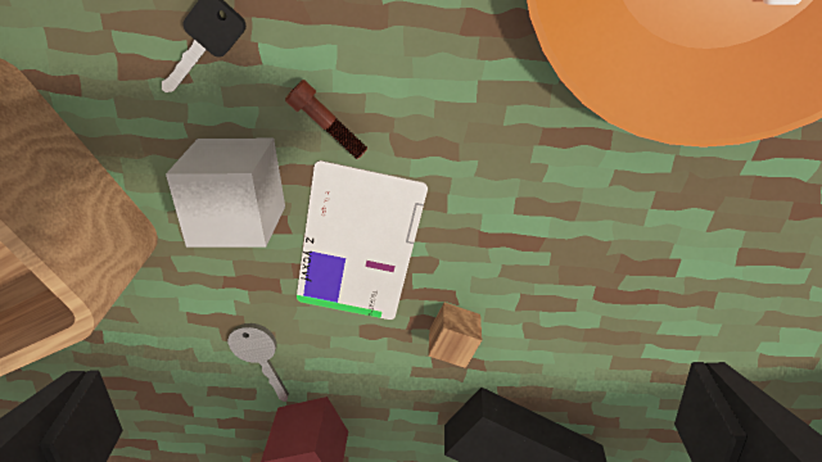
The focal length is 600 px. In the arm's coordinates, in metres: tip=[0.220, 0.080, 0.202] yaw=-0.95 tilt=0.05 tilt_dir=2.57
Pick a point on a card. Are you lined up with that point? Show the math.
Card: pixel (358, 239)
Going straight down, the gripper lands at: (427, 89)
Offset right in the image ≈ -0.035 m
Offset up in the image ≈ -0.077 m
Image right, in the arm's axes = (cos(yaw), sin(yaw)) = (cos(-0.95), sin(-0.95)) = (0.582, -0.813)
Image up, in the arm's axes = (-sin(yaw), cos(yaw)) = (0.813, 0.582)
Move = offset right × image right + offset up × image up = -0.035 × (0.582, -0.813) + (-0.077) × (0.813, 0.582) = (-0.083, -0.016) m
New position = tip + move = (0.220, 0.080) + (-0.083, -0.016) = (0.137, 0.064) m
Distance to move = √((-0.083)² + (-0.016)²) = 0.085 m
Lined up (within 0.02 m)? 0.085 ≥ 0.02, so no
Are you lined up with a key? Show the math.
Key: pixel (207, 36)
Going straight down, the gripper lands at: (427, 89)
Offset right in the image ≈ -0.089 m
Offset up in the image ≈ 0.025 m
Image right, in the arm's axes = (cos(yaw), sin(yaw)) = (cos(-0.95), sin(-0.95)) = (0.582, -0.813)
Image up, in the arm's axes = (-sin(yaw), cos(yaw)) = (0.813, 0.582)
Move = offset right × image right + offset up × image up = -0.089 × (0.582, -0.813) + 0.025 × (0.813, 0.582) = (-0.031, 0.087) m
New position = tip + move = (0.220, 0.080) + (-0.031, 0.087) = (0.189, 0.167) m
Distance to move = √((-0.031)² + 0.087²) = 0.092 m
Lined up (within 0.02 m)? 0.092 ≥ 0.02, so no
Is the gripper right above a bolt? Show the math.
Bolt: pixel (324, 117)
Going straight down, the gripper lands at: (427, 89)
Offset right in the image ≈ -0.044 m
Offset up in the image ≈ -0.009 m
Image right, in the arm's axes = (cos(yaw), sin(yaw)) = (cos(-0.95), sin(-0.95)) = (0.582, -0.813)
Image up, in the arm's axes = (-sin(yaw), cos(yaw)) = (0.813, 0.582)
Move = offset right × image right + offset up × image up = -0.044 × (0.582, -0.813) + (-0.009) × (0.813, 0.582) = (-0.033, 0.031) m
New position = tip + move = (0.220, 0.080) + (-0.033, 0.031) = (0.187, 0.111) m
Distance to move = √((-0.033)² + 0.031²) = 0.045 m
Lined up (within 0.02 m)? 0.045 ≥ 0.02, so no
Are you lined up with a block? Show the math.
Block: pixel (227, 193)
Going straight down, the gripper lands at: (427, 89)
Offset right in the image ≈ -0.082 m
Offset up in the image ≈ -0.031 m
Image right, in the arm's axes = (cos(yaw), sin(yaw)) = (cos(-0.95), sin(-0.95)) = (0.582, -0.813)
Image up, in the arm's axes = (-sin(yaw), cos(yaw)) = (0.813, 0.582)
Move = offset right × image right + offset up × image up = -0.082 × (0.582, -0.813) + (-0.031) × (0.813, 0.582) = (-0.073, 0.049) m
New position = tip + move = (0.220, 0.080) + (-0.073, 0.049) = (0.147, 0.129) m
Distance to move = √((-0.073)² + 0.049²) = 0.088 m
Lined up (within 0.02 m)? 0.088 ≥ 0.02, so no
